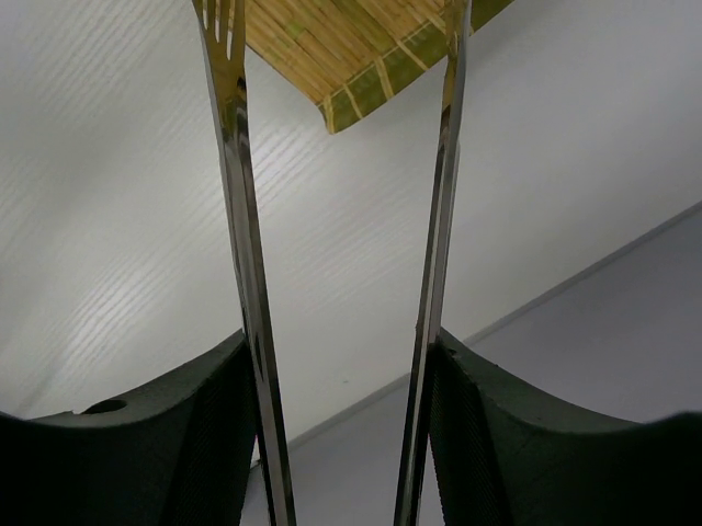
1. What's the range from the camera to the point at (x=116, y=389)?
It's about 34.2 cm away.
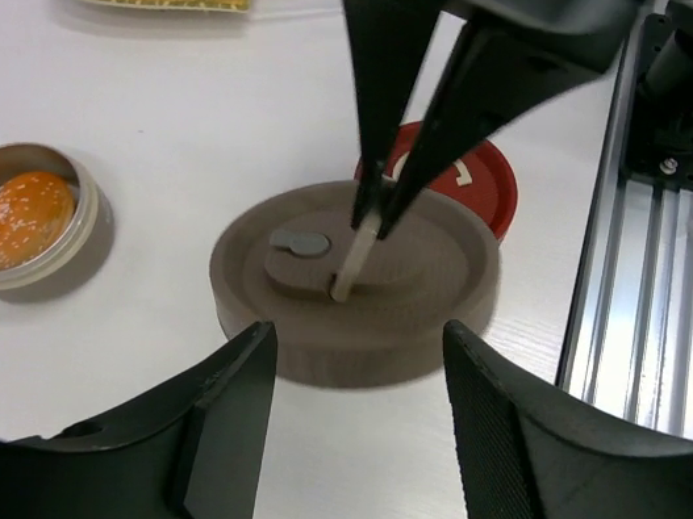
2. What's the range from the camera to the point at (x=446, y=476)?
It's about 33.6 cm away.
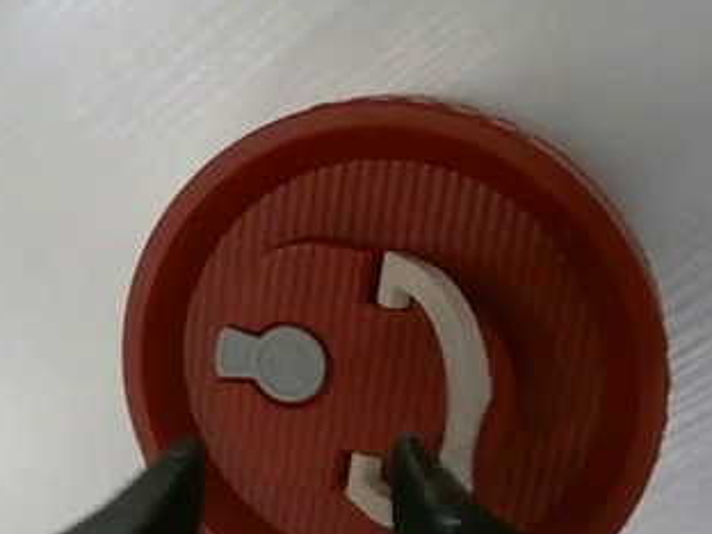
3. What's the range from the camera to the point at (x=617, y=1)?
It's about 22.0 cm away.
